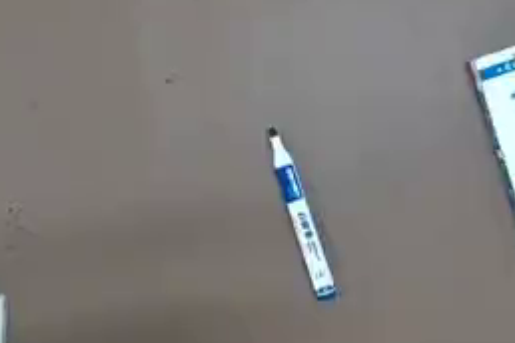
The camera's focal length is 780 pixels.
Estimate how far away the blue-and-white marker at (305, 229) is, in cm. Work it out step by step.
Physical size ≈ 13.5 cm
Endpoints: (274, 129), (327, 298)
Size in the image = √((327 - 274)² + (298 - 129)²) = 177 px
Depth = focal length × physical size / size in the image = 780 × 13.5 / 177 = 59.5 cm
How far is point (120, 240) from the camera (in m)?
0.592
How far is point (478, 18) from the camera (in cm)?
59.6
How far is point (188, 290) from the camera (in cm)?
59.5
